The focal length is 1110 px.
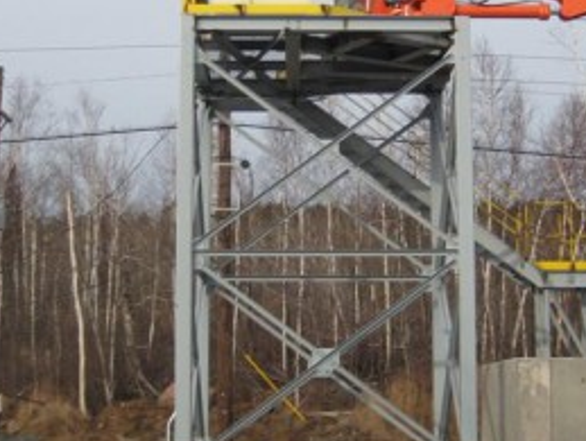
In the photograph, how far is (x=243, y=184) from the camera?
135ft

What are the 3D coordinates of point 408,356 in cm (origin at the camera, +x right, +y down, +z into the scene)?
(351, 412, 3368)

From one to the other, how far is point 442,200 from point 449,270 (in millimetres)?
1904

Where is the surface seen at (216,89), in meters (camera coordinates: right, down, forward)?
(-1.22, -2.10, 17.90)

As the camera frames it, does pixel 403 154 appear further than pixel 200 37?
Yes

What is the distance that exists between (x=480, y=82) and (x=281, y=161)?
302 inches

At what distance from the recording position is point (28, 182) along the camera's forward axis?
49153mm

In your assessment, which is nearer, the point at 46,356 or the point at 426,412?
the point at 426,412

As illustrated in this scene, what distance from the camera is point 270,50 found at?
16944 mm

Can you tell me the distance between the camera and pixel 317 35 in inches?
627

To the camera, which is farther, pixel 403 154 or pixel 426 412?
pixel 403 154

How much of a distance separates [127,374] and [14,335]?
15.2ft

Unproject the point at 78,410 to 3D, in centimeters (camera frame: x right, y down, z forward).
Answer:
(-621, 550, 3270)

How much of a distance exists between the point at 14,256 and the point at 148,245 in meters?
5.50

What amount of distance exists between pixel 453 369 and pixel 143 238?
27.8 metres

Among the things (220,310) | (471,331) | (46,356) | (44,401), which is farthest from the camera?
(46,356)

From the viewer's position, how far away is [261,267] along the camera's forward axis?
38125 millimetres

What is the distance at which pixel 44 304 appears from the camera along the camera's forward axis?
46088 mm

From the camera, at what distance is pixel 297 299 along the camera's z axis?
123 ft

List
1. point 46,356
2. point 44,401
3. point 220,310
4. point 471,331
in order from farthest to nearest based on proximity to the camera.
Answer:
point 46,356 → point 44,401 → point 220,310 → point 471,331

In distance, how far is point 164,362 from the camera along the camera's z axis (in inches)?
1576

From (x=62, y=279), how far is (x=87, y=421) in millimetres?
16211

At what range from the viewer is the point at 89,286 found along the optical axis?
133 feet
